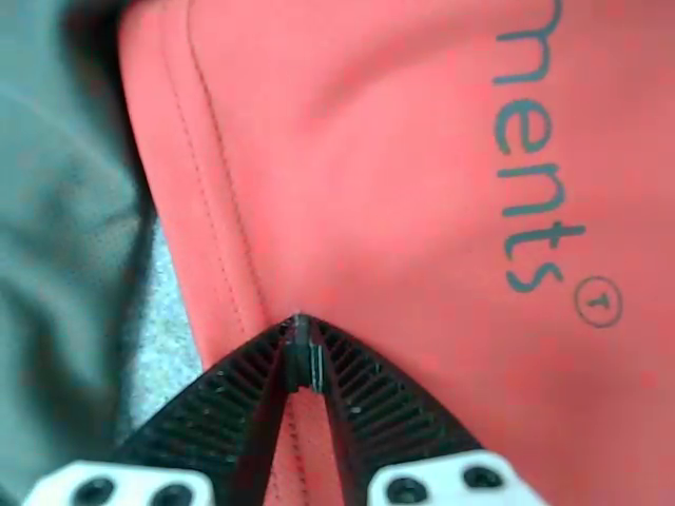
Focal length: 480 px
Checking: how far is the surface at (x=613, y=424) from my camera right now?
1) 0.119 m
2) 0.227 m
1
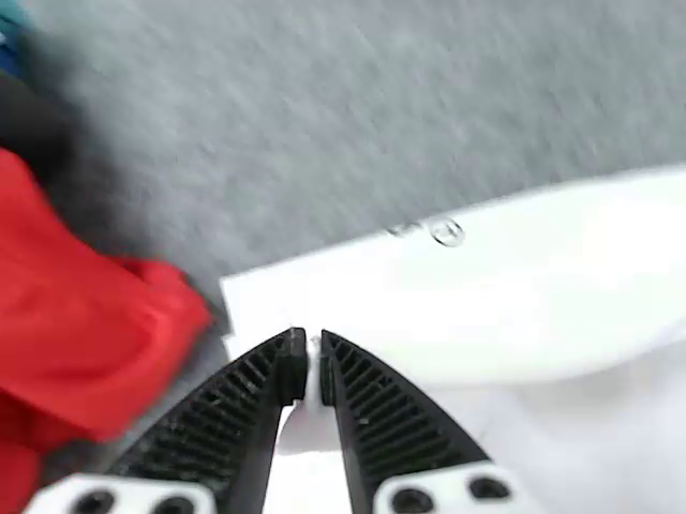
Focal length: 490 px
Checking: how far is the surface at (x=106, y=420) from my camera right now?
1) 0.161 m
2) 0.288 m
1
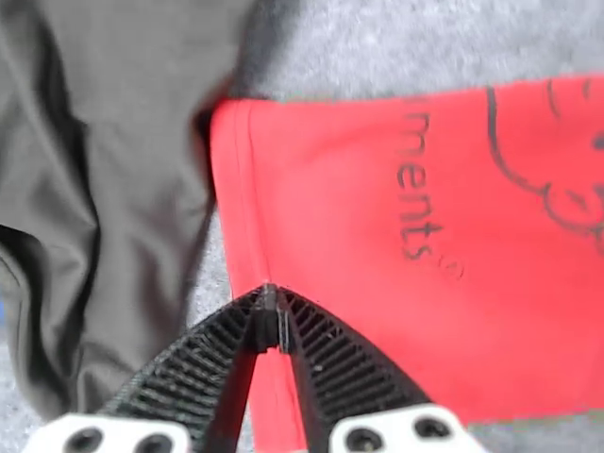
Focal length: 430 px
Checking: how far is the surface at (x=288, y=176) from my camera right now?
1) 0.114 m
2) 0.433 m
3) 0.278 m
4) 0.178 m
4
